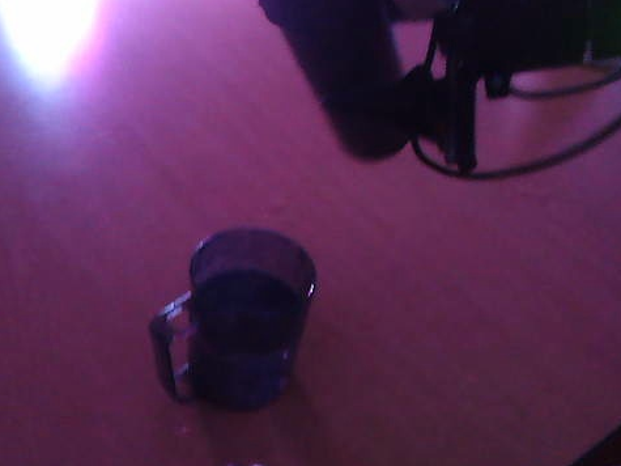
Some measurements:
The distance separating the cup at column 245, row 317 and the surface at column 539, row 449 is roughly 23 centimeters.
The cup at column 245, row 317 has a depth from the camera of 34 centimeters.
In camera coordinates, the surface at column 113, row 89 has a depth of 70 centimeters.
